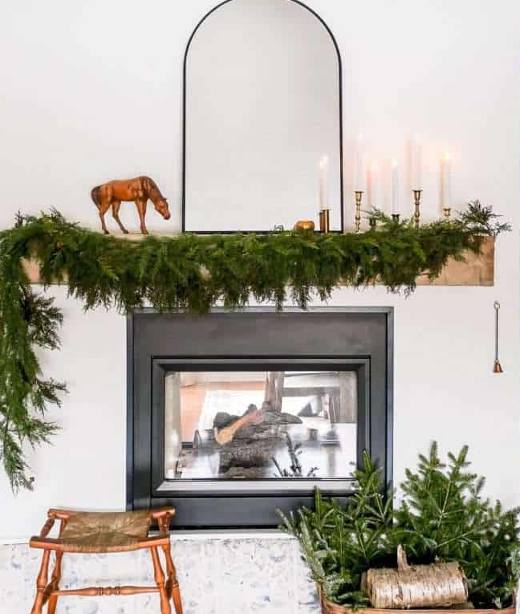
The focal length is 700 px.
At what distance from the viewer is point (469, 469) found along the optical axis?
2.59m

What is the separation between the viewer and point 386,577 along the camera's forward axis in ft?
7.45

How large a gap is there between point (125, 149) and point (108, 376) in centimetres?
82

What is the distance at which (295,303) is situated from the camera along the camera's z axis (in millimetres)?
2503

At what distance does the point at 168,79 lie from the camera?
2.50 metres

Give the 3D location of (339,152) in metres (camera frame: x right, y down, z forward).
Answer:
(0.29, -0.56, 2.51)

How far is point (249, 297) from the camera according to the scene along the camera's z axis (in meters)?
2.44

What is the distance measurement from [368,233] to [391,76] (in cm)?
63

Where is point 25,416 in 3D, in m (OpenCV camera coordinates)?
(-0.77, 0.36, 2.31)

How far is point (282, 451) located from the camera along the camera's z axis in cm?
269

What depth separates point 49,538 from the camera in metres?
2.36

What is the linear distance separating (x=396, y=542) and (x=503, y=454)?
524 millimetres

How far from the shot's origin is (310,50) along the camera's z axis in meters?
2.49

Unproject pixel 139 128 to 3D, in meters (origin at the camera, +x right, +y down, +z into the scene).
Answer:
(-0.44, -0.65, 2.51)

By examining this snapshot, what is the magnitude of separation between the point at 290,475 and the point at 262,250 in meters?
0.93

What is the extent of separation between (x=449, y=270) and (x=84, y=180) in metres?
1.32

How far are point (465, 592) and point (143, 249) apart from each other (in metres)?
1.50

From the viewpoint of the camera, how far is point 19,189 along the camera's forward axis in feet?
8.20
